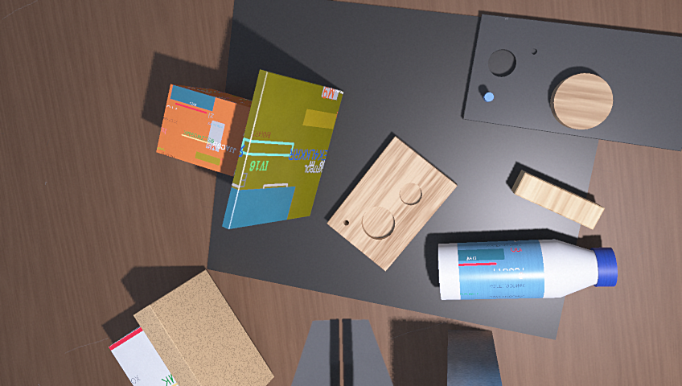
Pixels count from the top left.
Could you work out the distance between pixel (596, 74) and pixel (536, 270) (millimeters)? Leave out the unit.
156
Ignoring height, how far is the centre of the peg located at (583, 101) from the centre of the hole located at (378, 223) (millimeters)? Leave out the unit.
183
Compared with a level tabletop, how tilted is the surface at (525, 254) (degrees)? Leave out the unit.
45
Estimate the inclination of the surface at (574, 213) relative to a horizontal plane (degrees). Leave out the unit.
0
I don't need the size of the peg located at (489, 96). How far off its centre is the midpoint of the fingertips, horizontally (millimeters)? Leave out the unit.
87
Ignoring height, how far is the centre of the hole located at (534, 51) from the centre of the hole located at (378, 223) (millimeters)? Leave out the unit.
183
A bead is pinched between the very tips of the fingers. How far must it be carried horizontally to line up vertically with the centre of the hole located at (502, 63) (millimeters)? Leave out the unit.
115
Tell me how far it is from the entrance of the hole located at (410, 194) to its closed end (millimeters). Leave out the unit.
4
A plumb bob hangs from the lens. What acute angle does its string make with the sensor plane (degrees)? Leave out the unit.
76
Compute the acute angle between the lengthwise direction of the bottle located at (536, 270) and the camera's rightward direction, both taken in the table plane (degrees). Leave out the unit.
5
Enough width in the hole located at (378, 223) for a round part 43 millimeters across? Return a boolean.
false
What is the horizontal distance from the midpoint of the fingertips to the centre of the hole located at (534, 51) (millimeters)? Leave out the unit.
135
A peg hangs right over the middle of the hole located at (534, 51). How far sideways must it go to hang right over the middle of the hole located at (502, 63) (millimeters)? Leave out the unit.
25
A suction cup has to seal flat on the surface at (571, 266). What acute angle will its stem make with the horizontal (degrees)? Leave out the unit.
63
